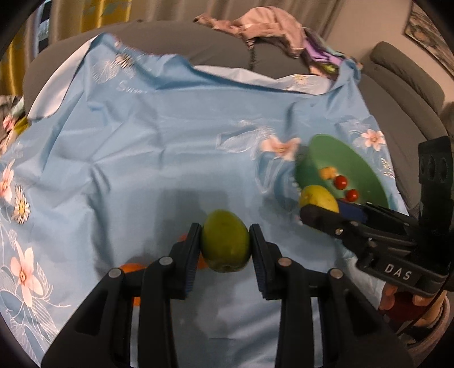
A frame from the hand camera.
Prompt: Would the centre of the photo get closer to the green bowl at <327, 151> if the green bowl at <327, 151> were nudged slightly leftward? Return JSON.
Response: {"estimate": "yes"}

Prompt: If you were aiming the camera, would you swing it left or right to put the green bowl at <327, 151> dead centre? Return JSON.
Response: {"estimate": "right"}

Prompt: Should someone behind the camera, looking the same way, grab the blue cloth at <150, 143> with their right or left hand to avoid reaching across their body? Return JSON.
Response: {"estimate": "left"}

